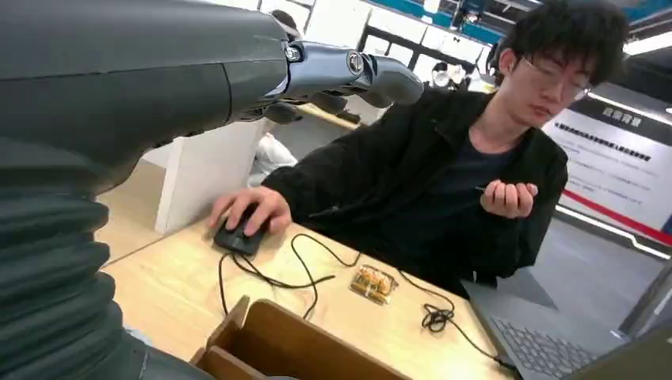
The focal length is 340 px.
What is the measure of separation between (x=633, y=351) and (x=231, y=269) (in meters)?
0.409

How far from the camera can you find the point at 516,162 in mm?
723

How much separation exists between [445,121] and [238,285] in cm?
53.9

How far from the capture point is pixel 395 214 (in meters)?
0.766

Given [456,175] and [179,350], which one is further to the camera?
[456,175]

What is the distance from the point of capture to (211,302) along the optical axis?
34.8 cm

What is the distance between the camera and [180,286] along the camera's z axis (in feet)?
1.158

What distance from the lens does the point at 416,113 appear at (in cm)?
73.3

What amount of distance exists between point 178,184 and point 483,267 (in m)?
0.613

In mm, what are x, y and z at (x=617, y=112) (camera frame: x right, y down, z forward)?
(3824, -1090, 4640)

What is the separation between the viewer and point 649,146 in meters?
4.517

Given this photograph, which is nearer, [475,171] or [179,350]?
[179,350]

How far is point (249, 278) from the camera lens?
1.327ft

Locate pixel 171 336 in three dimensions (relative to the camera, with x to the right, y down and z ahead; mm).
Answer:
(-148, 127, 293)

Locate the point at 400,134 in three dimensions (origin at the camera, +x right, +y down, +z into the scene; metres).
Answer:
(0.128, -0.124, 0.737)

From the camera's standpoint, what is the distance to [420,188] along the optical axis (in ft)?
2.424

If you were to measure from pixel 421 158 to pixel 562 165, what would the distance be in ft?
0.983

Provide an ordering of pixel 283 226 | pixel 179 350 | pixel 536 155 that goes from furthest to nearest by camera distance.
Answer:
1. pixel 536 155
2. pixel 283 226
3. pixel 179 350

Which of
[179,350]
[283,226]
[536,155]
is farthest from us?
[536,155]

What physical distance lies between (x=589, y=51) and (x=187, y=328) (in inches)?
26.42

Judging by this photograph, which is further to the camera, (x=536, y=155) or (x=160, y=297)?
(x=536, y=155)

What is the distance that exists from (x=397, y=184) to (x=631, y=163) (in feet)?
17.917

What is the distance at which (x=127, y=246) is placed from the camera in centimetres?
37.8
